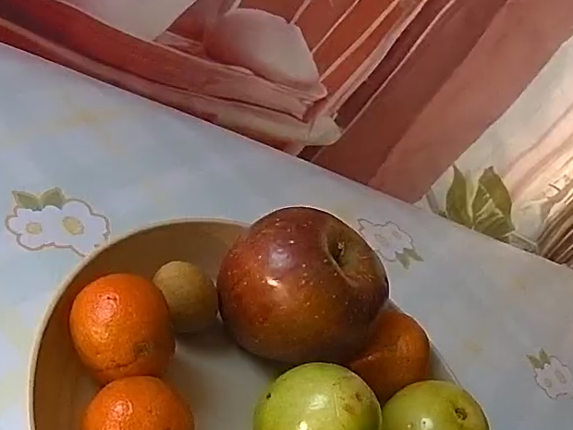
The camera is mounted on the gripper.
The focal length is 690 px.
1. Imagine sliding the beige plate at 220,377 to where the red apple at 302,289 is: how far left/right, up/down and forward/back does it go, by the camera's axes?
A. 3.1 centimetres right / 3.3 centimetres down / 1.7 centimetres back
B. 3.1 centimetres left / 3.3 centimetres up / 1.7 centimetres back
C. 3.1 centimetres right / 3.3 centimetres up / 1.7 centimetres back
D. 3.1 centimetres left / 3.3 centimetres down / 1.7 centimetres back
C. 3.1 centimetres right / 3.3 centimetres up / 1.7 centimetres back
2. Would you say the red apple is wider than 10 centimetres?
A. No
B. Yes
A. No
